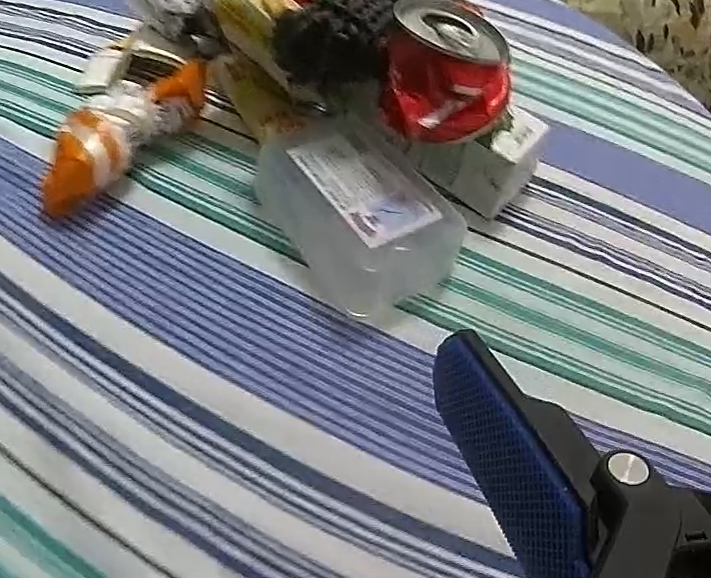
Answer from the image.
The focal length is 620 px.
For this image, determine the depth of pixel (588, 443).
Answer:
9.1 centimeters
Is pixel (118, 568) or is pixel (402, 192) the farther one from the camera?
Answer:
pixel (402, 192)
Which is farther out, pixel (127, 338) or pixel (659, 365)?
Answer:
pixel (659, 365)
